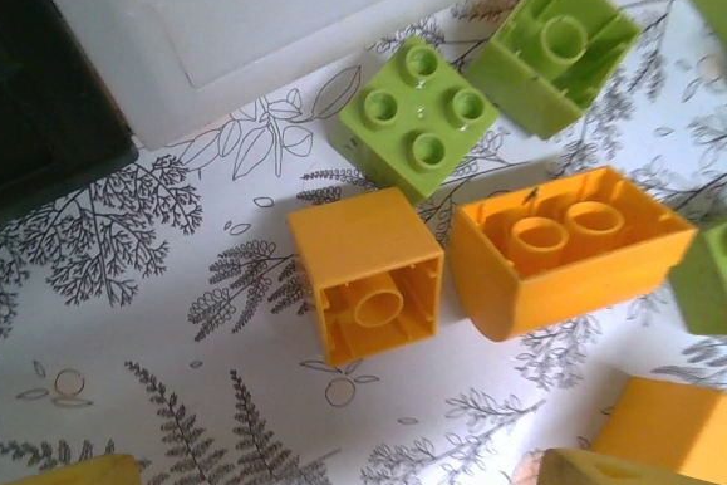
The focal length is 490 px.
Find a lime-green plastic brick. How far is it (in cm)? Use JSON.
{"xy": [416, 118], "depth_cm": 12.5}
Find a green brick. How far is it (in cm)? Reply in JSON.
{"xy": [697, 280], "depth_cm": 14.3}
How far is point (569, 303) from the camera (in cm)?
11.8
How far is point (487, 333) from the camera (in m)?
0.132
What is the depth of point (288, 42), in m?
0.108
